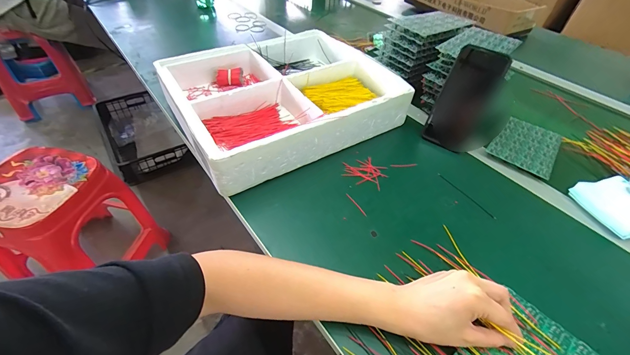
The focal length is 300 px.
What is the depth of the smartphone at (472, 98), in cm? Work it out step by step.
Opposite edges: (497, 51), (453, 151)
Physical span across the line of sight ~ 19.1 cm
Span in the image = sqrt((497 - 453)**2 + (151 - 51)**2) = 109 px
Distance from the camera = focal length * physical span / span in the image = 300 * 19.1 / 109 = 52.6 cm
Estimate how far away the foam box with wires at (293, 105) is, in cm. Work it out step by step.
Opposite edges: (200, 164), (405, 80)
Physical span across the line of sight ~ 42.8 cm
Span in the image = sqrt((405 - 200)**2 + (164 - 80)**2) = 222 px
Distance from the camera = focal length * physical span / span in the image = 300 * 42.8 / 222 = 57.8 cm
